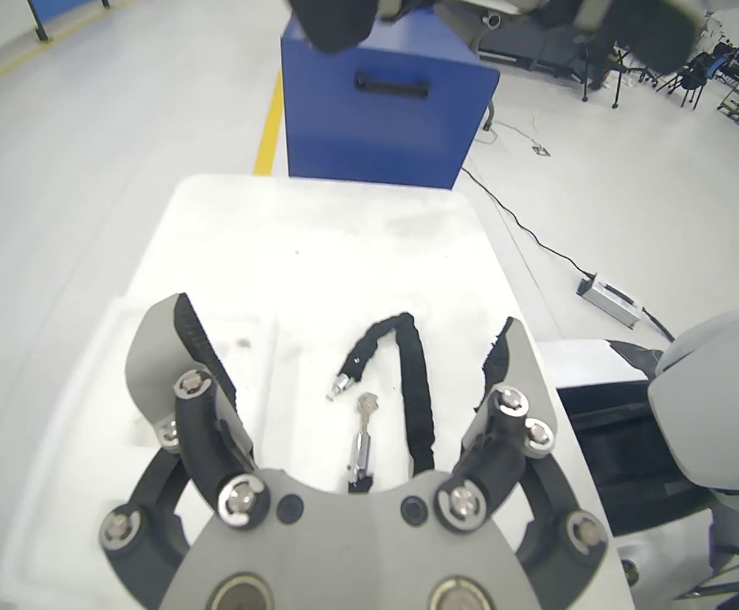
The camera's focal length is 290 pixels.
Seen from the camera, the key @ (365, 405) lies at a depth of 35.4cm.
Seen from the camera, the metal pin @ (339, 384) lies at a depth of 35.9cm.
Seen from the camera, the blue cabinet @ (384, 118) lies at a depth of 57.9cm.
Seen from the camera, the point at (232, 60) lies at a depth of 235.2cm.
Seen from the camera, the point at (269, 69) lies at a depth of 232.0cm.
